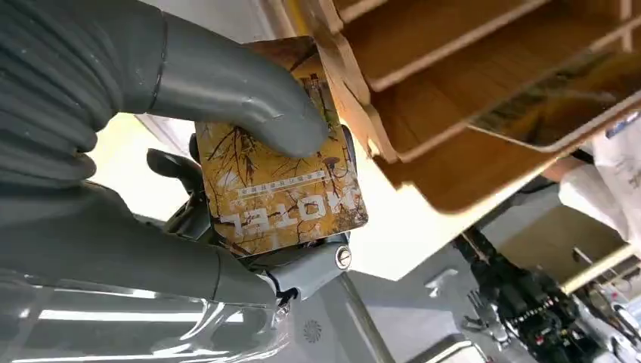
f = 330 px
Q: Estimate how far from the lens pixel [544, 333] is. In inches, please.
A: 64.8 inches, roughly.
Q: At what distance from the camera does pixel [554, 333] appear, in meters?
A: Depth: 1.635 meters.
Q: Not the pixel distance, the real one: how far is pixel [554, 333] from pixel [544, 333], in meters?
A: About 0.045 meters apart.
